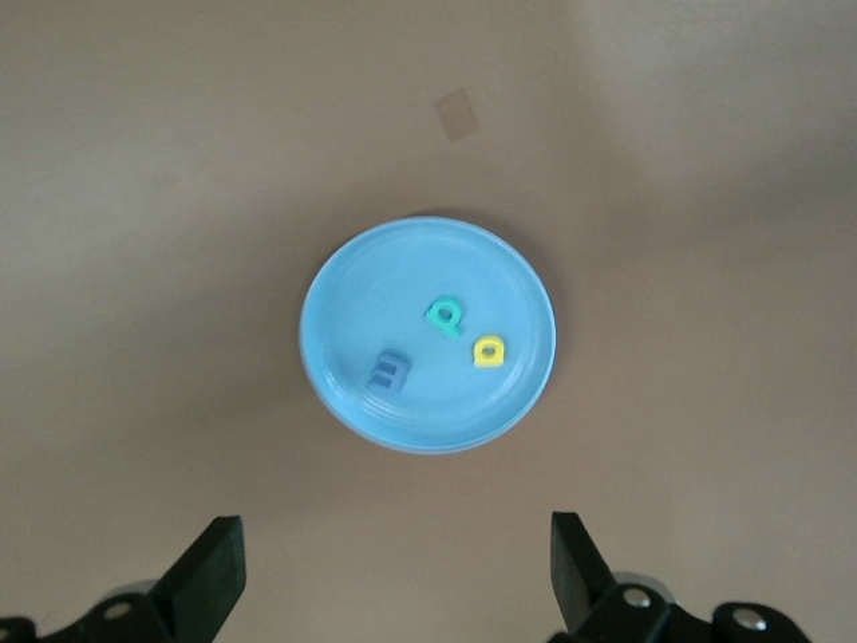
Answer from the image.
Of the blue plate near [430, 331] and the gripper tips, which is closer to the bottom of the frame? the gripper tips
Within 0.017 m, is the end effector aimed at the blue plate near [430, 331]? no
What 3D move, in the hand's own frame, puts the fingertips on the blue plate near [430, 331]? 0.008 m to the right / 0.036 m up / 0.259 m forward
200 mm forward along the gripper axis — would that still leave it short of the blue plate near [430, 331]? yes
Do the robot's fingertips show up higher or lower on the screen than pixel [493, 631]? higher
